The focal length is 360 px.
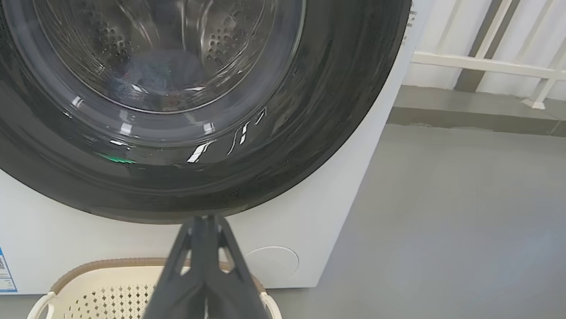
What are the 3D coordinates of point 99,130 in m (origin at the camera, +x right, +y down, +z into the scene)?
(-0.205, -0.033, 0.373)

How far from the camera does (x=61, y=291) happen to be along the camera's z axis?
1.302ft

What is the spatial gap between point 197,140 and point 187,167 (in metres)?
0.034

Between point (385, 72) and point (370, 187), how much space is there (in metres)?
0.628

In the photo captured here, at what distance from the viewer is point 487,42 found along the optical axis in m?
1.444

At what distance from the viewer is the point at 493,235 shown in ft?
2.982

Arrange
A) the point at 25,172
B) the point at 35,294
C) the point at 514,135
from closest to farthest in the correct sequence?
the point at 25,172 < the point at 35,294 < the point at 514,135

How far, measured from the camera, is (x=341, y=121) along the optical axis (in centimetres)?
39.8

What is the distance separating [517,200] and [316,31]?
95.1 centimetres

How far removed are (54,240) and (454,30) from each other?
145.9 cm

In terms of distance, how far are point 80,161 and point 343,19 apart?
11.94 inches

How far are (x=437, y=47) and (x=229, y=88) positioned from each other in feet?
4.091

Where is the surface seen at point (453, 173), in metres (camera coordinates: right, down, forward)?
(0.481, 0.041, 1.127)

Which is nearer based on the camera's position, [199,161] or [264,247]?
[199,161]

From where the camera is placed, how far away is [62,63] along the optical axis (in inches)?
13.47

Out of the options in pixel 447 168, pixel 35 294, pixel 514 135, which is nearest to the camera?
pixel 35 294

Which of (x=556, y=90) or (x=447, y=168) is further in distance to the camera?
(x=556, y=90)

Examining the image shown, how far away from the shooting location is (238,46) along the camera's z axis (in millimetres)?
378

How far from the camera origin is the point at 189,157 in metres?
0.397

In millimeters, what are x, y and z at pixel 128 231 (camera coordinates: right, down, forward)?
(-210, 100, 461)

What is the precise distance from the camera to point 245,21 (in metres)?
0.364

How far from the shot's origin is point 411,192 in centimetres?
99.7

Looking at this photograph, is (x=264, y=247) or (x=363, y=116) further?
(x=264, y=247)
